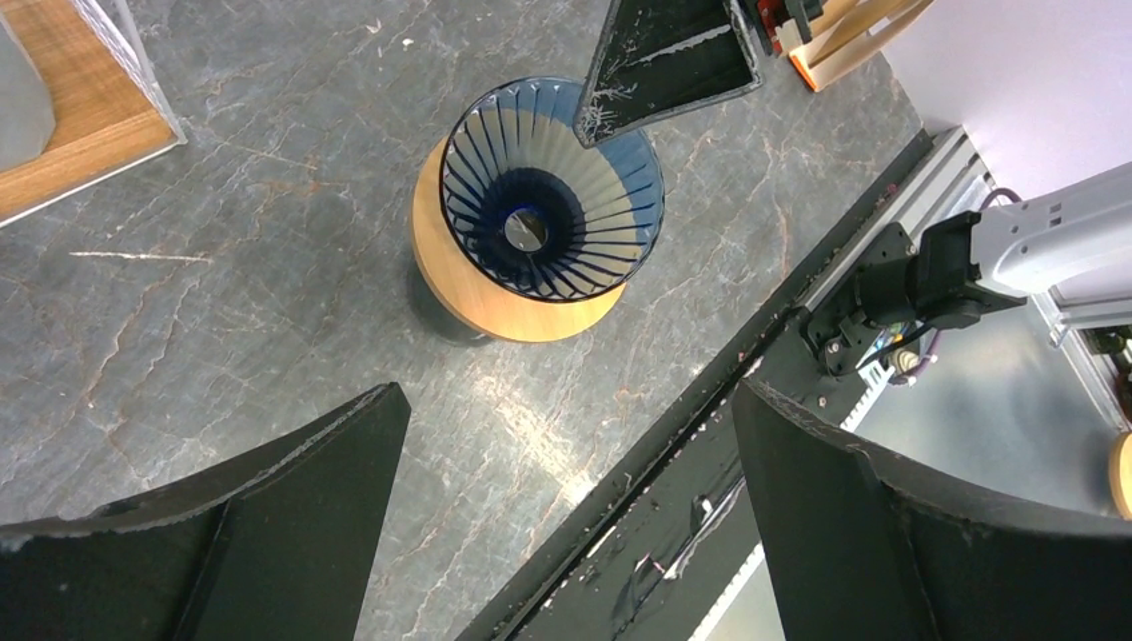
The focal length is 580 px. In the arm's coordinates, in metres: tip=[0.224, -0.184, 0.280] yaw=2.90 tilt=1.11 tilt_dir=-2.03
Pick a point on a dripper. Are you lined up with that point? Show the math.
Dripper: pixel (545, 214)
Spot straight below the gripper: (411, 415)
Offset right in the image ≈ 0.046 m
Offset up in the image ≈ 0.106 m
Image right, in the arm's axes = (cos(yaw), sin(yaw)) = (cos(2.90), sin(2.90)) = (-0.971, 0.239)
Image up, in the arm's axes = (-sin(yaw), cos(yaw)) = (-0.239, -0.971)
Move = offset right × image right + offset up × image up = 0.046 × (-0.971, 0.239) + 0.106 × (-0.239, -0.971) = (-0.070, -0.092) m
Goal = tip + move = (0.224, -0.184) + (-0.070, -0.092) = (0.154, -0.276) m
Length of the move = √((-0.070)² + (-0.092)²) = 0.116 m
Lined up (within 0.02 m)? 0.116 ≥ 0.02, so no
